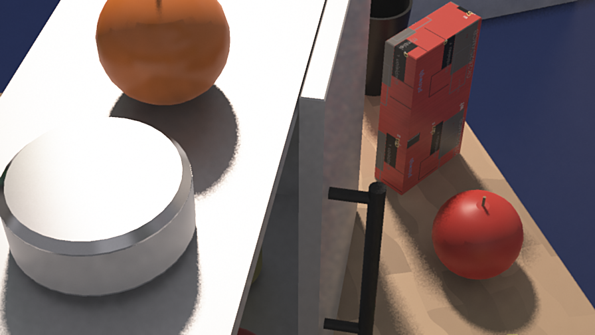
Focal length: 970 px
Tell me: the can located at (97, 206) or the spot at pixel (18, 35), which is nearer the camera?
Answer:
can located at (97, 206)
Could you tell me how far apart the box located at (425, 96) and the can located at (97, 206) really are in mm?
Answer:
497
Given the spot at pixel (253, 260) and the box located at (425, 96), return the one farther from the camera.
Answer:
box located at (425, 96)
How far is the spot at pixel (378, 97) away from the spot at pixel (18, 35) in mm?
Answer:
1531
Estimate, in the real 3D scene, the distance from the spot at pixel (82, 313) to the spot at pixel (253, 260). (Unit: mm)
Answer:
79
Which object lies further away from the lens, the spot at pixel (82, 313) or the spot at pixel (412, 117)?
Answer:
spot at pixel (412, 117)
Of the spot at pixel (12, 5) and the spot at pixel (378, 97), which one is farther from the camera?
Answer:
spot at pixel (12, 5)
